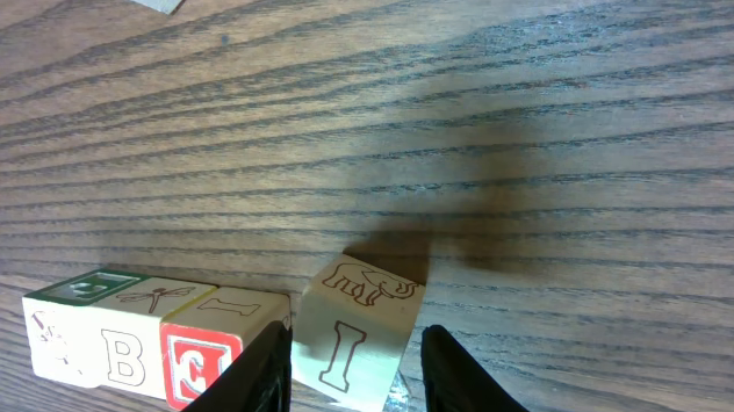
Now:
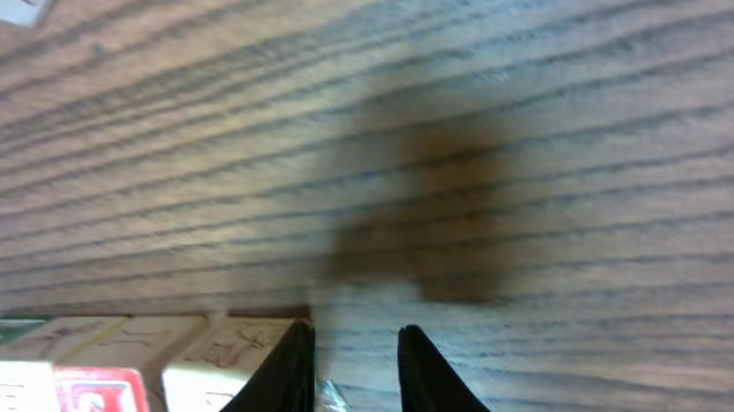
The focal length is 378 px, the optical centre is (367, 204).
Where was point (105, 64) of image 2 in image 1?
[229, 53]
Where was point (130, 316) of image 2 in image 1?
[218, 286]
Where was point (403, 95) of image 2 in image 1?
[513, 114]
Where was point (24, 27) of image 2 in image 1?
[162, 13]
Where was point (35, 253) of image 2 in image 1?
[138, 217]
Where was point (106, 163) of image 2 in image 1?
[216, 143]
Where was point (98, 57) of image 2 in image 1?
[224, 46]
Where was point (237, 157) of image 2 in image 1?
[341, 152]
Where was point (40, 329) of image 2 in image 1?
[137, 285]
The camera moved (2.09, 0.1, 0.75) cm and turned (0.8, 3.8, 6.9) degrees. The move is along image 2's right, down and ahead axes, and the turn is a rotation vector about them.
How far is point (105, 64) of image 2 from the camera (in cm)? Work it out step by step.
Match in image 1: (229, 53)
Lens distortion: small
Corrected for the turn = (229, 53) rotated by (-0.8, -3.8, -6.9) degrees = (183, 74)
Shift in x = 183 - 105 = 78 px
Pixels from centre = 183 - 367 = -184 px
Depth = (focal length * move right - pixels from centre * move ahead) / shift = (378 * 2.09 - (-184) * 0.75) / 78 = (790.02 - (-138)) / 78 = 928.02 / 78 = 11.9 cm
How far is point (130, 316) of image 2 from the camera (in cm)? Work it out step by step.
Match in image 1: (218, 286)
Lens distortion: small
Corrected for the turn = (218, 286) rotated by (-0.8, -3.8, -6.9) degrees = (199, 313)
Shift in x = 199 - 130 = 69 px
Pixels from centre = 199 - 367 = -168 px
Depth = (focal length * move right - pixels from centre * move ahead) / shift = (378 * 2.09 - (-168) * 0.75) / 69 = (790.02 - (-126)) / 69 = 916.02 / 69 = 13.3 cm
